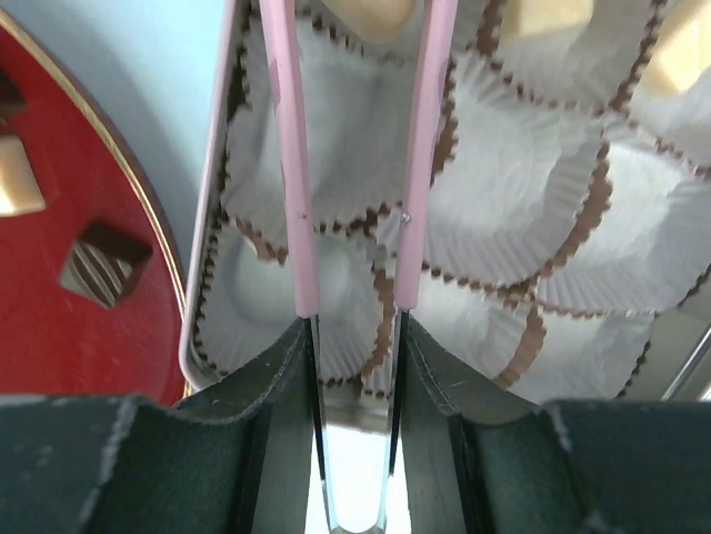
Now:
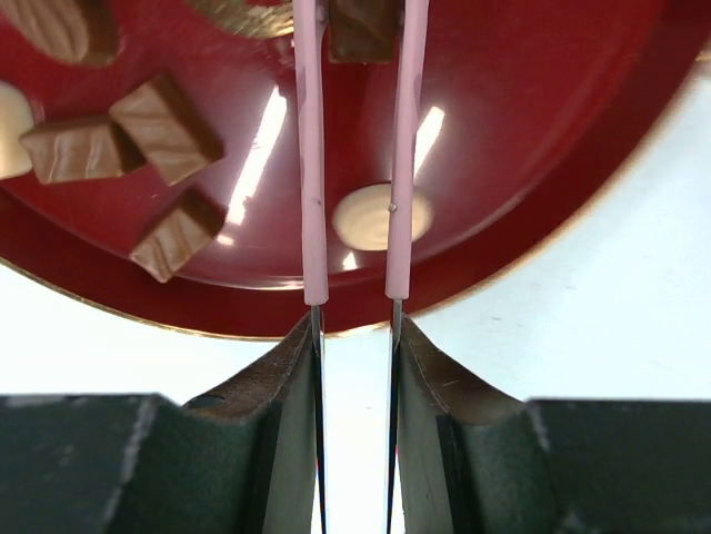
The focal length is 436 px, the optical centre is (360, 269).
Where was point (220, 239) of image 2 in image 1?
out of view
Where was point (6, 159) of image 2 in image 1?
out of view
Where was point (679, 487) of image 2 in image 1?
on the gripper
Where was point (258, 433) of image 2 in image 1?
on the gripper
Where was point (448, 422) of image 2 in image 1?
on the gripper
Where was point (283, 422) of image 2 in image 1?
on the gripper
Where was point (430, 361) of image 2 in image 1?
on the gripper
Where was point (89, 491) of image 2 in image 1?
on the gripper
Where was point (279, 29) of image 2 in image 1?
out of view
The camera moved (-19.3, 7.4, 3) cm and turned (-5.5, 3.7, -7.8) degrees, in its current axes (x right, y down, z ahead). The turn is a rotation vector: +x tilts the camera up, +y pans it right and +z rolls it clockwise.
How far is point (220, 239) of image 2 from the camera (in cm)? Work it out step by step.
Match in image 1: out of view, so can't triangulate
Depth by eye ≈ 18.9 cm
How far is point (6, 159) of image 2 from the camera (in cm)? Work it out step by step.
Match in image 1: out of view, so can't triangulate
Depth by eye ≈ 15.5 cm
